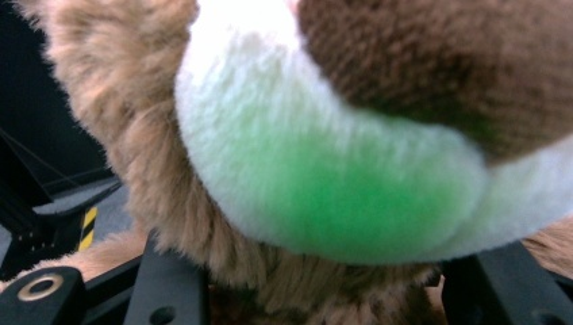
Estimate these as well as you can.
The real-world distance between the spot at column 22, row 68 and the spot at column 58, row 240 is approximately 0.76 m.
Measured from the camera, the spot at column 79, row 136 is 1.44 m away.
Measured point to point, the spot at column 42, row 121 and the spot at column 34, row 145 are 0.13 m apart.
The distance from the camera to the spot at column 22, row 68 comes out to 1.21 m.
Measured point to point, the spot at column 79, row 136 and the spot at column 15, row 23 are 0.51 m apart.
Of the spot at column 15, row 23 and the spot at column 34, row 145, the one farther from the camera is the spot at column 34, row 145.
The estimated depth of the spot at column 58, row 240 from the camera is 1.33 m.
